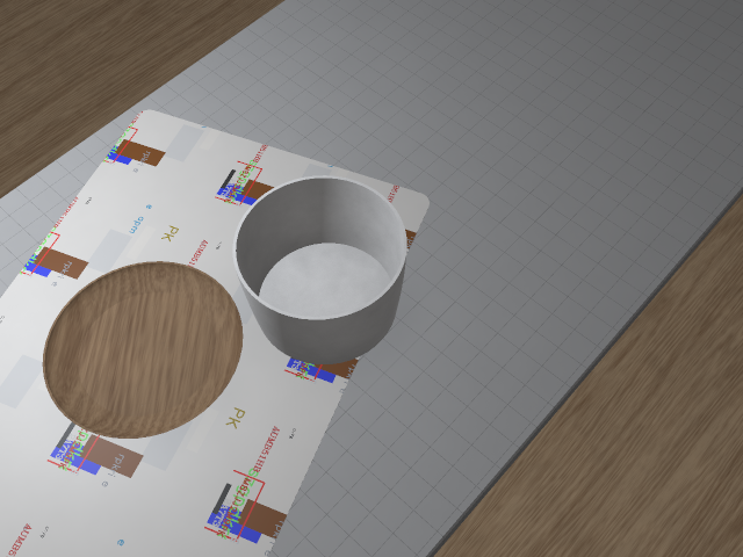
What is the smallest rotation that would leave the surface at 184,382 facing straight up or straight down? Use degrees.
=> Around 0 deg.
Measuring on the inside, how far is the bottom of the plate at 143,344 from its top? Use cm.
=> Around 1.6cm.
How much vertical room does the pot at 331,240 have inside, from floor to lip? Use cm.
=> Around 10.4cm.
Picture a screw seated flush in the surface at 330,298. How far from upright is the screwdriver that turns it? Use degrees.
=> Around 0 deg.
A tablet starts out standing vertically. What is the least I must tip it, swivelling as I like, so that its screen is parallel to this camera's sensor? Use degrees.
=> Around 58 deg.
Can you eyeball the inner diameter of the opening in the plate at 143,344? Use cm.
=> Around 19.3cm.
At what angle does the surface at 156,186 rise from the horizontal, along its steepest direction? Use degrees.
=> Around 0 deg.
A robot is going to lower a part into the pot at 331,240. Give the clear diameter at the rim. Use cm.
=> Around 15.8cm.
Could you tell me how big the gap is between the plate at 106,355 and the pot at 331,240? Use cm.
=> Around 1.4cm.
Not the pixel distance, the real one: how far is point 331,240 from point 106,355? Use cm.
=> Around 26.3cm.
